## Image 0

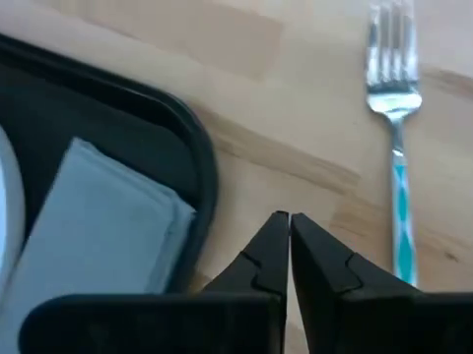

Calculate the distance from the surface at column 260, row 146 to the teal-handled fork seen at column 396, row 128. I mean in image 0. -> They're about 3.3 inches apart.
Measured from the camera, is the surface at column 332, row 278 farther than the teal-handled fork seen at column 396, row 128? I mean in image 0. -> Nope.
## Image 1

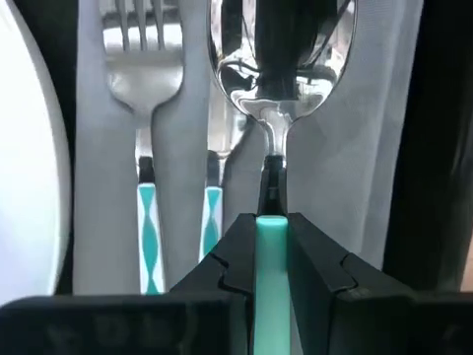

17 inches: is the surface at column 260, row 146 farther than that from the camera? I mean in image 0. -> Nope.
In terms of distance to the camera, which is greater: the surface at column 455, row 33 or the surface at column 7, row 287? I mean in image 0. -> The surface at column 7, row 287 is the more distant one.
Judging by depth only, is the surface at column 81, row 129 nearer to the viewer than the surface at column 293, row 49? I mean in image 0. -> Nope.
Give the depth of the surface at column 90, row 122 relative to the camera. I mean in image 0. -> It's 9.9 inches away.
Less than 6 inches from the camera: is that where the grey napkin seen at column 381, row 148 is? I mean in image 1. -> Yep.
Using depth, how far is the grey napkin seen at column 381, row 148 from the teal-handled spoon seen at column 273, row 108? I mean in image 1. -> Straight line: 1.8 inches.
